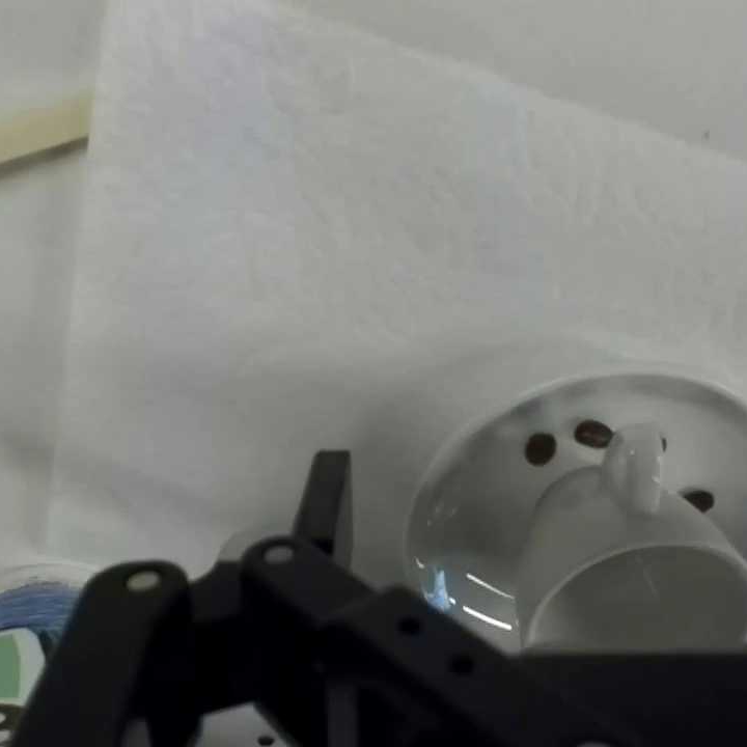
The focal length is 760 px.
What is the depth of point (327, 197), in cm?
19.4
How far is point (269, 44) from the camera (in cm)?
17.7
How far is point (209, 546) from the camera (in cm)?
24.6
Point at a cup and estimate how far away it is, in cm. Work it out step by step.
Position in the image: (634, 577)
Opposite edges: (526, 539), (724, 536)
Apparent size = √((724 - 526)² + (539 - 536)²) = 198 px
True size ≈ 5.2 cm
Depth = focal length · true size / apparent size = 760 · 5.2 / 198 = 20.0 cm
